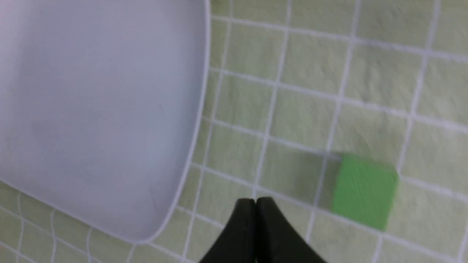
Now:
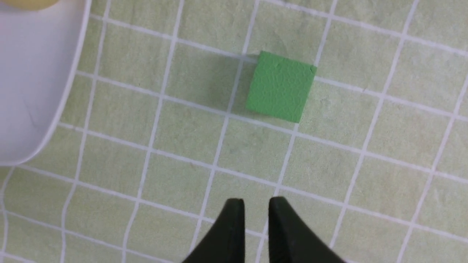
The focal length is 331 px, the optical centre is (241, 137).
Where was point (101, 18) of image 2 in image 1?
[209, 120]
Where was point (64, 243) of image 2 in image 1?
out of view
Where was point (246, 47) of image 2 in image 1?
[330, 145]
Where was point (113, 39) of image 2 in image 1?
[218, 138]
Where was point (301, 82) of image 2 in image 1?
[381, 186]
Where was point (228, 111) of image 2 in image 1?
[314, 204]
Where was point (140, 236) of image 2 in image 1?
out of view
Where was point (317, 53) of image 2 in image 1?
[401, 152]
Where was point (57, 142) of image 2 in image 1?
[172, 220]
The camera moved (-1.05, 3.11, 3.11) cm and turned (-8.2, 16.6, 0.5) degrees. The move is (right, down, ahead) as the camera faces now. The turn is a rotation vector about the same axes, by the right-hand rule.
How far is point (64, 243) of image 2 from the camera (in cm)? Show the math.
Match in image 1: out of view, so can't triangulate
Depth ≈ 26.1 cm
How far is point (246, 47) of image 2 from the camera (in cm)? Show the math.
Match in image 1: (330, 145)
Lens distortion: small
Without the rotation = (330, 145) rotated by (8.2, -16.6, -0.5) degrees = (232, 97)
Disparity in y = 97 - 47 = 50 px
Pixels from centre = 97 - 137 = -40 px
Depth = (focal length · move down - pixels from centre · move ahead) / disparity = (331 · 3.11 - (-40) · 3.11) / 50 = (1029.41 - (-124.4)) / 50 = 1153.81 / 50 = 23.1 cm
